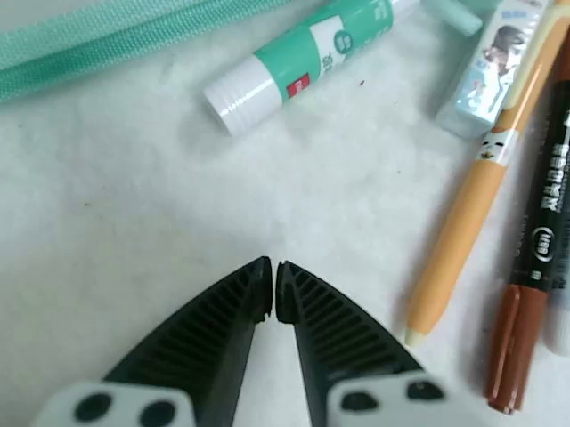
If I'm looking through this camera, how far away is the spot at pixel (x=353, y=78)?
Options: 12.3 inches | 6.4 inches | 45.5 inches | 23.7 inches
6.4 inches
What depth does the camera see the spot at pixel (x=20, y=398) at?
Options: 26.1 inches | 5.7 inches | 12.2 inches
5.7 inches
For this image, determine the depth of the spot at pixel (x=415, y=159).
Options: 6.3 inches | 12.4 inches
6.3 inches
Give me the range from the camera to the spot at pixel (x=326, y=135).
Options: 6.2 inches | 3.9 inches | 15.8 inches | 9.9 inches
6.2 inches
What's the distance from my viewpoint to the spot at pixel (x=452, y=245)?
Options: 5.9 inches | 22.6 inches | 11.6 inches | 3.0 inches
5.9 inches
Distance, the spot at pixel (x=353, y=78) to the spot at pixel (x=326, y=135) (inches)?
1.0 inches
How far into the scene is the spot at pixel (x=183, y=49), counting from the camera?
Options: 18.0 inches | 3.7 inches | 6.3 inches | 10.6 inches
6.3 inches
